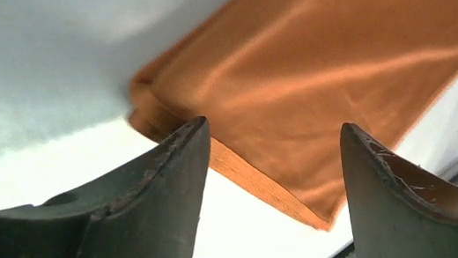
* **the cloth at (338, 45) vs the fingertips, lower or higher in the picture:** Higher.
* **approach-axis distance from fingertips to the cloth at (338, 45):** 6.3cm.
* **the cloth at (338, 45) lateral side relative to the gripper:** Right.
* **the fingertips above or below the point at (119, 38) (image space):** Below.
